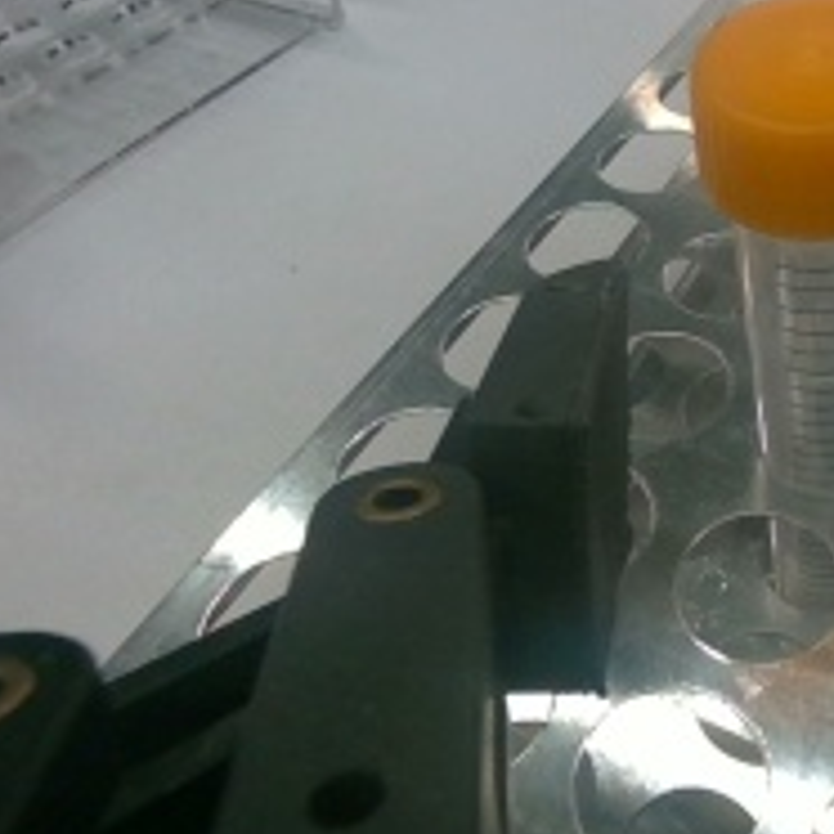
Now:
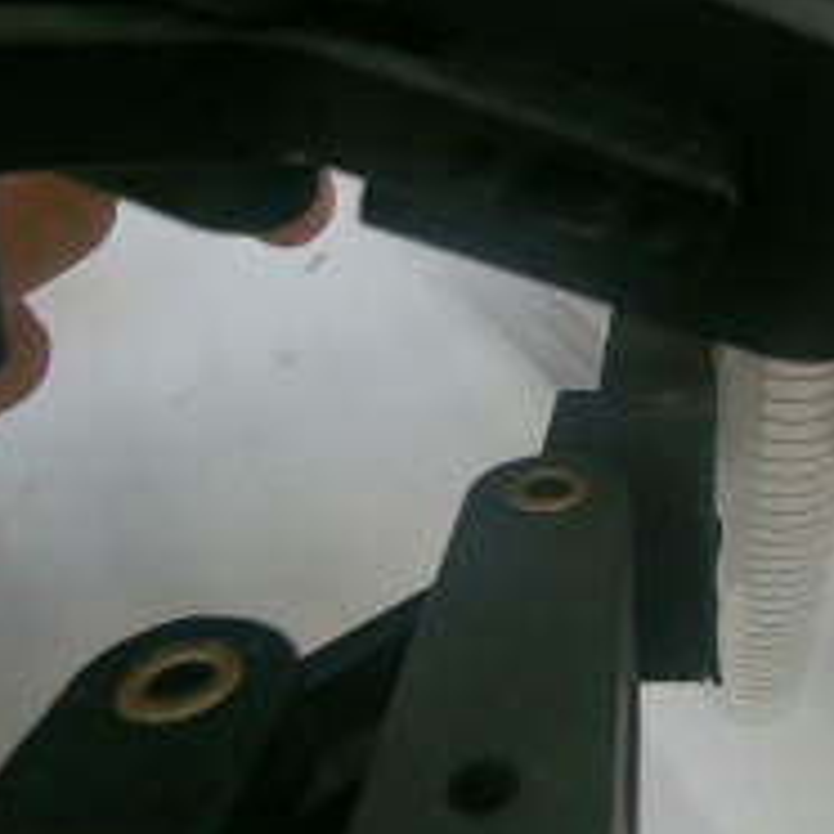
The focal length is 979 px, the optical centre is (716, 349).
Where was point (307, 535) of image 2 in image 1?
out of view
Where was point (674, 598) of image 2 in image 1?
on the gripper
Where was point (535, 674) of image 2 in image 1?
on the gripper
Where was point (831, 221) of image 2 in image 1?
out of view
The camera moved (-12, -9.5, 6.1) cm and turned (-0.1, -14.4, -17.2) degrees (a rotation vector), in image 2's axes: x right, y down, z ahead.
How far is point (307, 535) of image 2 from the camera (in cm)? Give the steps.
Same point in image 1: out of view, so can't triangulate
Estimated depth ≈ 23.2 cm
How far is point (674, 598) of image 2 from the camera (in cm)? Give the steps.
Same point in image 1: it moves with the camera, so can't triangulate
Estimated depth ≈ 9.2 cm
